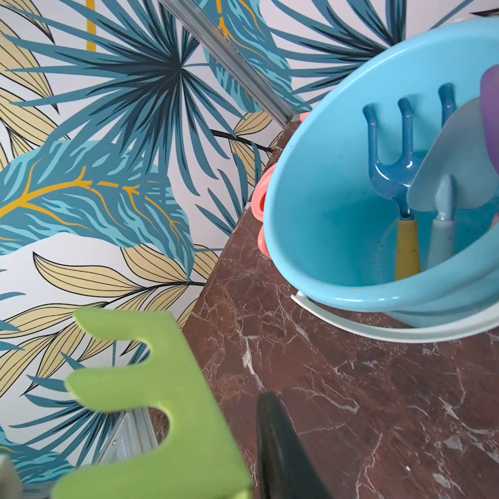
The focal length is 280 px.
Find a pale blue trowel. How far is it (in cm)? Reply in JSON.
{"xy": [455, 182], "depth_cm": 25.5}
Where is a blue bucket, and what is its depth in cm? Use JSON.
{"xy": [331, 222], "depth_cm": 33.4}
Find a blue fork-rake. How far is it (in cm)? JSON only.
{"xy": [391, 177], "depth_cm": 28.4}
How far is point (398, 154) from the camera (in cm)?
28.7
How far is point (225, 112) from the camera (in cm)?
65.0
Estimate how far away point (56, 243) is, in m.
0.549
